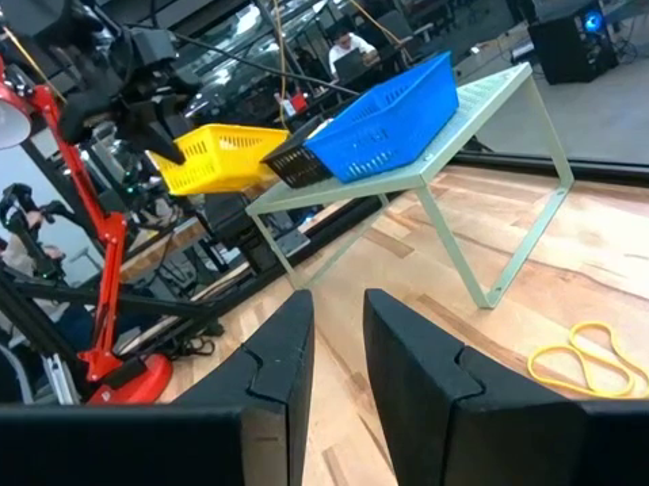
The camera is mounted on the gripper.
How far from the camera would you say the spot at pixel column 496, row 290 is? Give it in inches. Leave out the unit.
17.4

Pick the nearer of the spot at pixel column 161, row 164 and the spot at pixel column 332, row 30.
spot at pixel column 161, row 164

What distance is the spot at pixel column 378, row 180 from the camera at? Give it in inches. Leave out the unit.
16.3

Say the depth of the spot at pixel column 553, row 29. Give it in inches. Leave out the unit.
126.9

which one is more distant the spot at pixel column 202, row 349 or the spot at pixel column 454, row 131
spot at pixel column 202, row 349

Now find how far the spot at pixel column 332, row 30 is from the spot at pixel column 378, row 180. Give it in inches. Leave out the unit.
145.2

